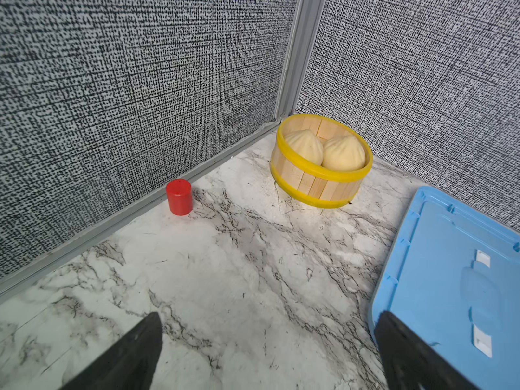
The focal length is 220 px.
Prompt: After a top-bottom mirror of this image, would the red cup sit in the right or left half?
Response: left

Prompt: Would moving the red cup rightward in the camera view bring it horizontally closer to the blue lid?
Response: yes

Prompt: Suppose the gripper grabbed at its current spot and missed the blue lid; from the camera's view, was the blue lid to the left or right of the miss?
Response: right

